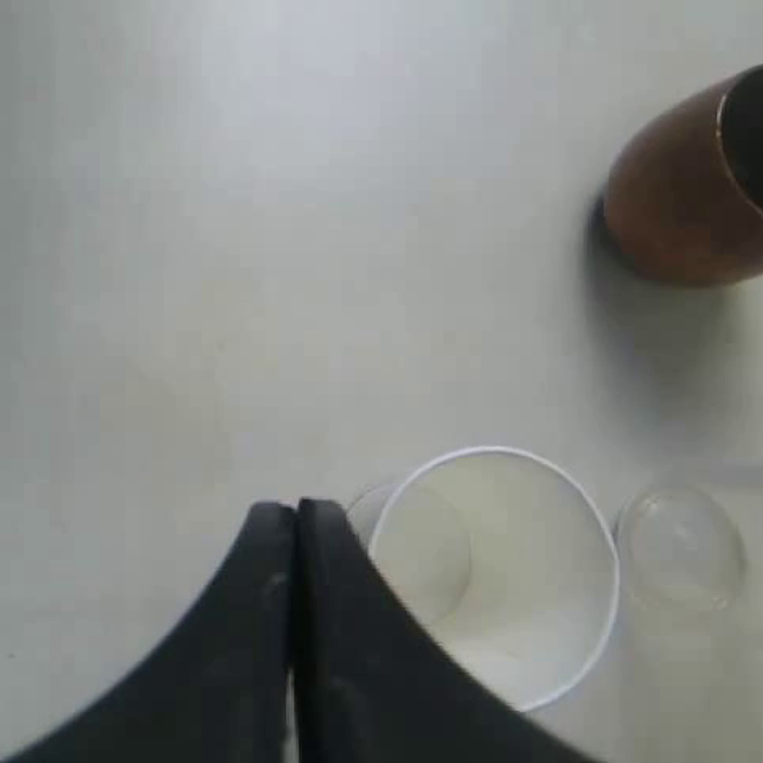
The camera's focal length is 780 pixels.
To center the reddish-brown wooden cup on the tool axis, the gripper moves 14.6 cm to the right and 3.1 cm up.
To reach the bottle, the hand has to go right.
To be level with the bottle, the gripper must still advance 17.2 cm.
